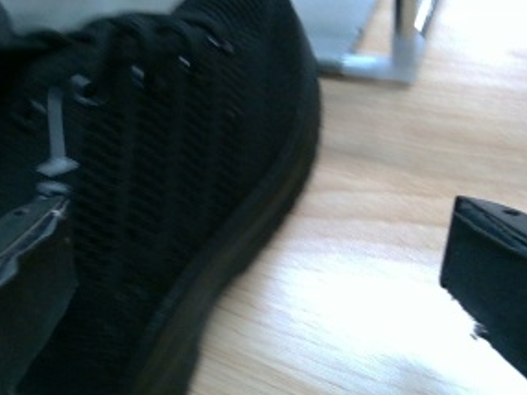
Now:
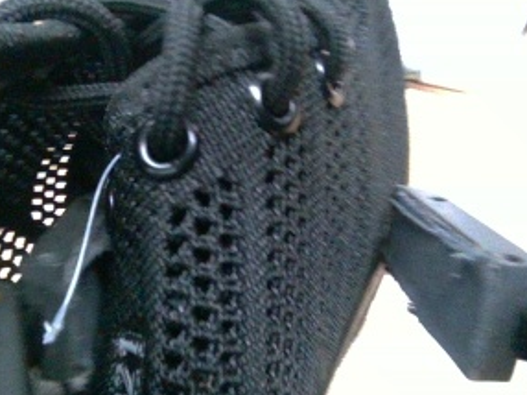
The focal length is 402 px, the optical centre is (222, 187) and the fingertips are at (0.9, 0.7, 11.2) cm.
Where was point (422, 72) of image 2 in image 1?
[344, 68]
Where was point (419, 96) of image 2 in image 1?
[342, 86]
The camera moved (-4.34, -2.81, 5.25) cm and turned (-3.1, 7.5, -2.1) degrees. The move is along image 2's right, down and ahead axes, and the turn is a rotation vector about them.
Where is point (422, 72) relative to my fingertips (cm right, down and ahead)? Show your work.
In image 1: (344, 68)
Lens distortion: small
Without the rotation = (344, 68) rotated by (3.1, -7.5, 2.1) degrees = (295, 52)
Disparity in x = 295 - 422 = -127 px
Pixels from centre = 295 - 222 = 73 px
Depth = (focal length × move right - pixels from centre × move ahead) / disparity = (402 × (-4.34) - 73 × 5.25) / (-127) = (-1744.68 - 383.25) / (-127) = -2127.93 / (-127) = 16.8 cm
Right of the camera = (x - centre x) × depth / focal length = (422 - 222) × 16.8 / 402 = 8.4 cm
Down from the camera = (y - centre y) × depth / focal length = (72 - 187) × 16.8 / 402 = -4.8 cm
From the fingertips = (right, down, depth) - fingertips = (8.4, -4.8, 16.8) - (0.9, 0.7, 11.2) = (7.5, -5.5, 5.6) cm
Between the fingers? no
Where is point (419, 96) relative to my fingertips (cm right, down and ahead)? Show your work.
In image 1: (342, 86)
Lens distortion: small
Without the rotation = (342, 86) rotated by (3.1, -7.5, 2.1) degrees = (292, 69)
Disparity in x = 292 - 419 = -127 px
Pixels from centre = 292 - 222 = 70 px
Depth = (focal length × move right - pixels from centre × move ahead) / disparity = (402 × (-4.34) - 70 × 5.25) / (-127) = (-1744.68 - 367.5) / (-127) = -2112.18 / (-127) = 16.6 cm
Right of the camera = (x - centre x) × depth / focal length = (419 - 222) × 16.6 / 402 = 8.1 cm
Down from the camera = (y - centre y) × depth / focal length = (96 - 187) × 16.6 / 402 = -3.8 cm
From the fingertips = (right, down, depth) - fingertips = (8.1, -3.8, 16.6) - (0.9, 0.7, 11.2) = (7.2, -4.5, 5.4) cm
Between the fingers? no
